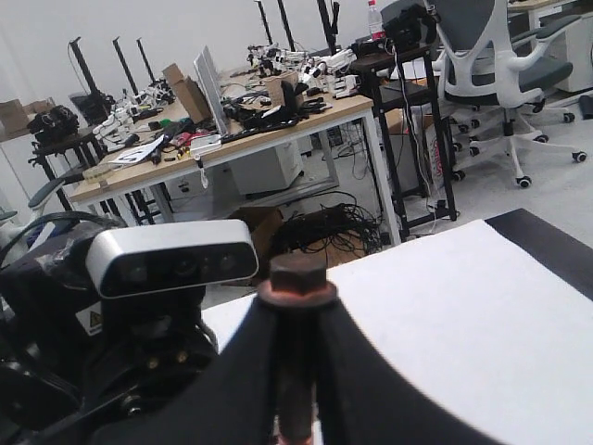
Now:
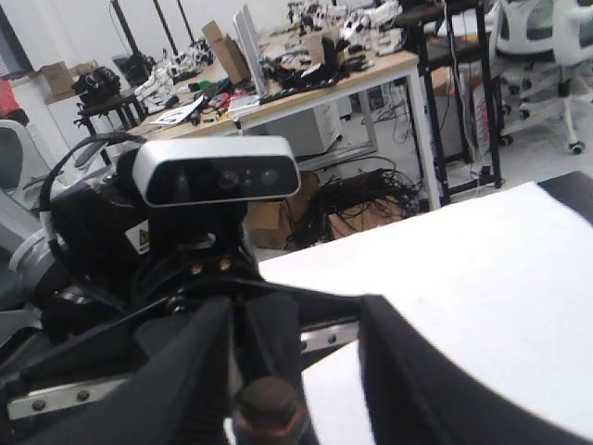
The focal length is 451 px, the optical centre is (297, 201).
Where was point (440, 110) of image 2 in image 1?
[395, 148]
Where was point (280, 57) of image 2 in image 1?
[241, 98]
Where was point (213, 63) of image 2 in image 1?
[174, 102]
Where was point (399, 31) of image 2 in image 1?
[354, 76]
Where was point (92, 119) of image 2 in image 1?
[47, 157]
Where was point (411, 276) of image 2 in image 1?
[374, 314]
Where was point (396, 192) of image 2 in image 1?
[358, 226]
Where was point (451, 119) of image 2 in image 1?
[407, 156]
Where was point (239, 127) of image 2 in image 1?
[201, 166]
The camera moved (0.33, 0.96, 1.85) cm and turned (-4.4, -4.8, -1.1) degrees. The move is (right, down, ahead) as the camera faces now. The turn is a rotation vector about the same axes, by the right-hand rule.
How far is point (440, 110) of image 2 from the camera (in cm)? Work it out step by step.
In image 1: (395, 148)
Lens distortion: small
Corrected for the turn = (395, 148) rotated by (4.4, 4.8, 1.1) degrees = (438, 113)
Shift in y = 113 - 110 = 3 px, too small to triangulate
Estimated depth ≈ 238.2 cm
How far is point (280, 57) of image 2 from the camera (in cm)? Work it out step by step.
In image 1: (241, 98)
Lens distortion: small
Corrected for the turn = (241, 98) rotated by (4.4, 4.8, 1.1) degrees = (281, 61)
Shift in y = 61 - 57 = 4 px, too small to triangulate
Estimated depth ≈ 245.4 cm
